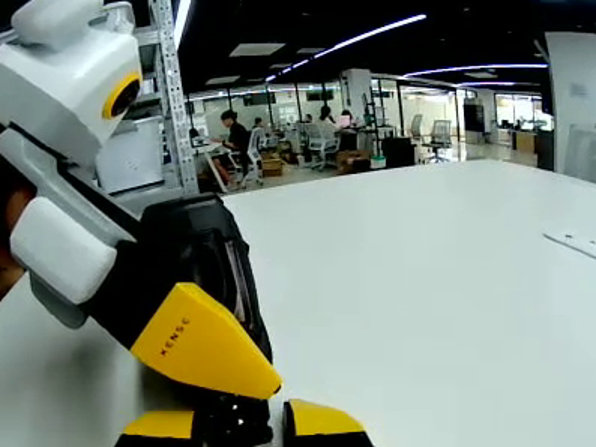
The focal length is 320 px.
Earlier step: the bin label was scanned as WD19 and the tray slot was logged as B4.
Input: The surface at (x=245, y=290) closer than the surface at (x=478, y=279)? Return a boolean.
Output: true
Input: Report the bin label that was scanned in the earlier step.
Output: WD19
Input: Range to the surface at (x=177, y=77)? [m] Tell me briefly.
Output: Depth: 0.870 m.
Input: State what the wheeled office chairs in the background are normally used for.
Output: They are normally used for sitting on while working at a desk.
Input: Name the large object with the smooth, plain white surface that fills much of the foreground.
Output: a white table
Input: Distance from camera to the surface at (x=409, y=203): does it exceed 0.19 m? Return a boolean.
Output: true
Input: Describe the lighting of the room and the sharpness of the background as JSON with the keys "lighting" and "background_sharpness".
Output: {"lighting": "bright artificial ceiling lights", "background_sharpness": "slightly soft"}
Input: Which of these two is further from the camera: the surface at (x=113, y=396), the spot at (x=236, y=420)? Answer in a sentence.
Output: The surface at (x=113, y=396) is further away.
